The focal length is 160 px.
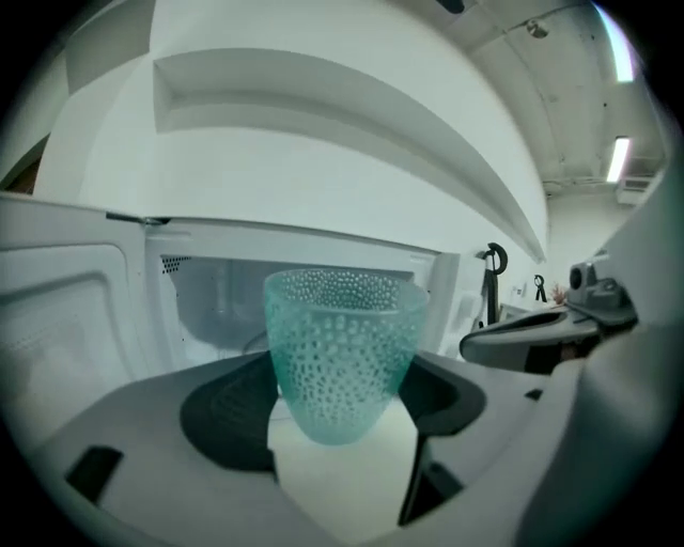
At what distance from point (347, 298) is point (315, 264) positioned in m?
0.066

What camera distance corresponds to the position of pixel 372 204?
470 mm

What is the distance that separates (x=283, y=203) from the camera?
1.243 ft

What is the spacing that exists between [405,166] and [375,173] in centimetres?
14.6

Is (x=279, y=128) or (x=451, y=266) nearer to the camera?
(x=451, y=266)

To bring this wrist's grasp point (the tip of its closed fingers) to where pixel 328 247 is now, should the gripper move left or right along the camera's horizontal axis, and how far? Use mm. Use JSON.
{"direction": "left", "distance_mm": 21}

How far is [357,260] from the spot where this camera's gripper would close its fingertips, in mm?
88

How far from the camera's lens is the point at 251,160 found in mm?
331

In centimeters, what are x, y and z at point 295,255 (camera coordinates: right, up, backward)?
(-4.3, 1.6, -14.3)

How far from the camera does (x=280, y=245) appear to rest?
13.6 centimetres

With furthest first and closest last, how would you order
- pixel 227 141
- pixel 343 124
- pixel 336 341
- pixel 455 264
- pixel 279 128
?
pixel 343 124, pixel 279 128, pixel 227 141, pixel 455 264, pixel 336 341

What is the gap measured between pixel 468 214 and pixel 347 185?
67.8 cm

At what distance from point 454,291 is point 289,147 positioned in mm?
496

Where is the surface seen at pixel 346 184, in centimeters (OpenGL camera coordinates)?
(1.3, 25.9, -43.2)

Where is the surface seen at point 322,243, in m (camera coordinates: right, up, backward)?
(-0.019, 0.029, -0.149)

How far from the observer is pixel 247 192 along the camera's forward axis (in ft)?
1.121

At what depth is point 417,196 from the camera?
0.532 m

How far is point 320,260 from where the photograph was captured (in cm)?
15.2

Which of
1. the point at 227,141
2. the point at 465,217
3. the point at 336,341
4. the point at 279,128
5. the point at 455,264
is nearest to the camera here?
the point at 336,341

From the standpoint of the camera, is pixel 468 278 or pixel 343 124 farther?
pixel 343 124

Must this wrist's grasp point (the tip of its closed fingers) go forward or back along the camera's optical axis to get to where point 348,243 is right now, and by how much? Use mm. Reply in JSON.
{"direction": "forward", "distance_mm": 49}

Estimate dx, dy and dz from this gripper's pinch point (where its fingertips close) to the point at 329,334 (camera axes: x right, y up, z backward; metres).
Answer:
(-0.012, 0.036, 0.066)

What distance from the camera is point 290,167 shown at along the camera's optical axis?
0.369 meters

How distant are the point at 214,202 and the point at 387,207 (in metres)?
0.493

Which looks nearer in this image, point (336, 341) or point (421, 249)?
point (336, 341)

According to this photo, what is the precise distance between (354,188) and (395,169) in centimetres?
19.1

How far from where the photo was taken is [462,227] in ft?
2.169
